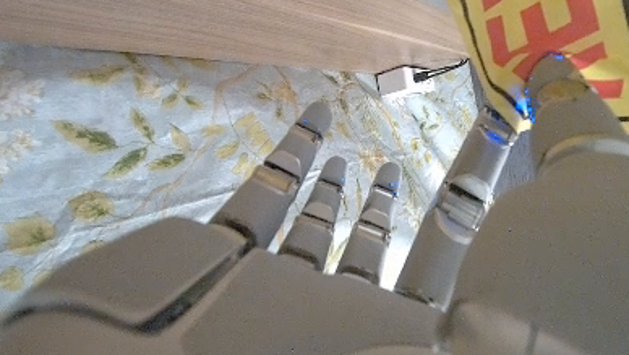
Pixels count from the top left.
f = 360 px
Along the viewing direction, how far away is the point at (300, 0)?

I'd estimate 37.8 cm.

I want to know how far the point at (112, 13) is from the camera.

35.5 cm, roughly.

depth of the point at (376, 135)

Depth: 71.9 cm.

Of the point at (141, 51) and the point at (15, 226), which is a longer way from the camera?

The farther one is the point at (141, 51).

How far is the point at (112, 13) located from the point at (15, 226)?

Straight line: 19.0 cm.

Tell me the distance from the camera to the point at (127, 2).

The camera is 33.8 cm from the point at (127, 2).

